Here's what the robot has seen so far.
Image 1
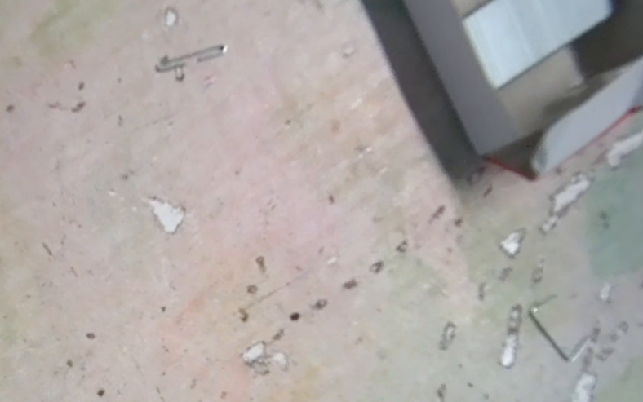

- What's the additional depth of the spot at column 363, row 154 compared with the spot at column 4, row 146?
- Around 2.2 cm
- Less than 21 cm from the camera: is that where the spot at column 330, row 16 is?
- Yes
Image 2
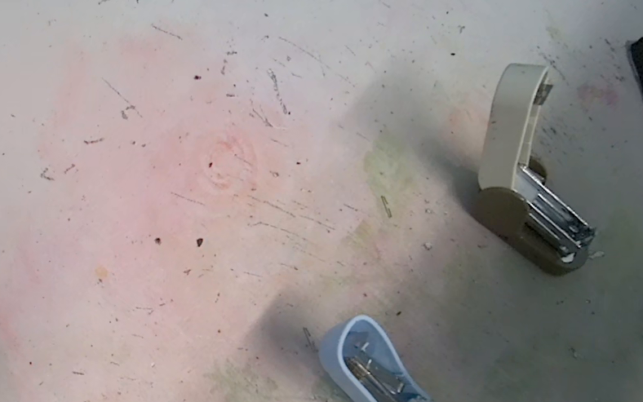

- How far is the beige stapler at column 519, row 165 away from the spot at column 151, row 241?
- Around 18.3 cm
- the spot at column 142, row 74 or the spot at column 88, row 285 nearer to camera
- The spot at column 88, row 285
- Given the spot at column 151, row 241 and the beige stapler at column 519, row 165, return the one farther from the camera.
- The beige stapler at column 519, row 165
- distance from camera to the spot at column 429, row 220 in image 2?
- Around 33.7 cm
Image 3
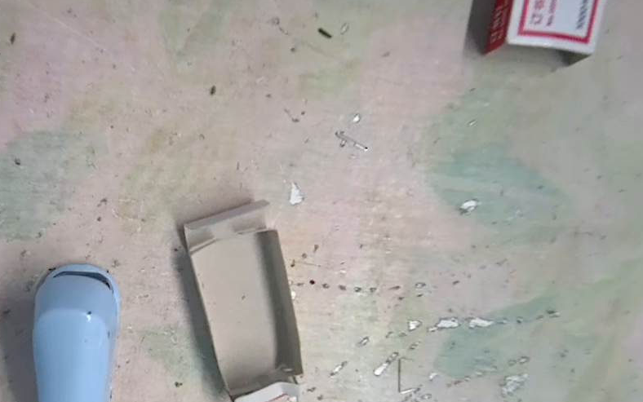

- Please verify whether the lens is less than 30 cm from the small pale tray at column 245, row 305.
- Yes
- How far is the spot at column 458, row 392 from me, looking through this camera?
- Around 23.2 cm
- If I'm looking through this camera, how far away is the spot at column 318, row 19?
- Around 21.4 cm
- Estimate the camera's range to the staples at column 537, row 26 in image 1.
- Around 11.6 cm
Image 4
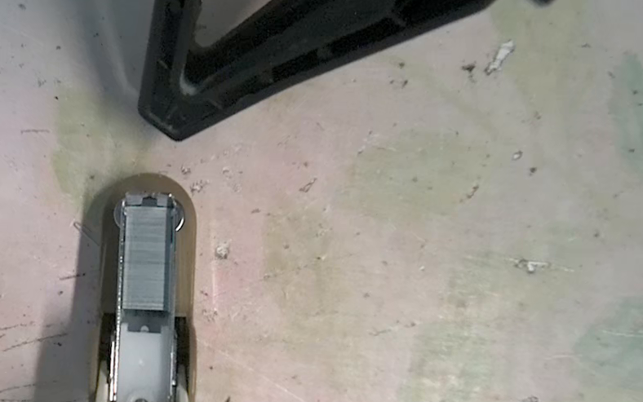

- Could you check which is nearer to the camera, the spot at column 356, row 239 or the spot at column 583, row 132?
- The spot at column 356, row 239
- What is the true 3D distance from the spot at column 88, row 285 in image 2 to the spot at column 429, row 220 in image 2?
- Around 18.8 cm
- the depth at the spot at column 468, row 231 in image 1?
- Around 11.9 cm
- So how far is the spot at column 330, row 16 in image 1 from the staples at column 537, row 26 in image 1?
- Around 3.3 cm
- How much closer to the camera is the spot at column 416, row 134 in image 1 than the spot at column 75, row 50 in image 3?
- 7.0 cm
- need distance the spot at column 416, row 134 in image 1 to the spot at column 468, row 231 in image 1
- Around 2.0 cm
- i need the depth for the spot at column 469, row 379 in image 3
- Around 23.3 cm
